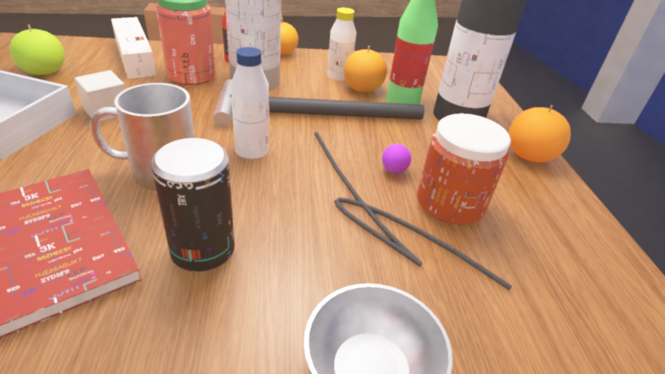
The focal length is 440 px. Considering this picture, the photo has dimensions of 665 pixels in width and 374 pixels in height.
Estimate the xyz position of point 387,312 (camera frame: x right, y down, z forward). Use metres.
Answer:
(0.050, 0.114, 0.402)

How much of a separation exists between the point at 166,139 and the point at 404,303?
0.314m

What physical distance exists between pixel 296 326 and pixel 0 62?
2.415 feet

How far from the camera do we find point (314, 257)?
1.550ft

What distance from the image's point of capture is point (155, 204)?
515 mm

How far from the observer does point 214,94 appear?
2.423 feet

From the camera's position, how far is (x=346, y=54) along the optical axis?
795 millimetres

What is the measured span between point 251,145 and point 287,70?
30.2 centimetres

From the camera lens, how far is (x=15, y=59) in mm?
700

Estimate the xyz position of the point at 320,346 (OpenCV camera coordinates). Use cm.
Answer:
(-1.0, 13.6, 37.2)

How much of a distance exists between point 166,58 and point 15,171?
297mm

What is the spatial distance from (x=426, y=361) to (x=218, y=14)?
189.9 cm

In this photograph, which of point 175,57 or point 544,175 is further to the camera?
point 175,57

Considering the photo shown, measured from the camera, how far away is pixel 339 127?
690 millimetres

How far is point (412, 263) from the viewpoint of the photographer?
1.565ft

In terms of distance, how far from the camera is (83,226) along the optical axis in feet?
1.499

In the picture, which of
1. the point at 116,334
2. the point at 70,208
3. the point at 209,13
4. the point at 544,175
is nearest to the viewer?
the point at 116,334

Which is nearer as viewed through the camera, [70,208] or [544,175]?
[70,208]

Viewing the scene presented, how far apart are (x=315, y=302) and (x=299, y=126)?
330 millimetres

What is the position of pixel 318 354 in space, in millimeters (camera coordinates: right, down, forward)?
(-11, 140, 366)

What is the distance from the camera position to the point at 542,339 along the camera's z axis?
1.364 feet

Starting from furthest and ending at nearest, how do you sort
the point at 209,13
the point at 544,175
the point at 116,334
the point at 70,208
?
1. the point at 209,13
2. the point at 544,175
3. the point at 70,208
4. the point at 116,334

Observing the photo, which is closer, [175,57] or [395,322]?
[395,322]
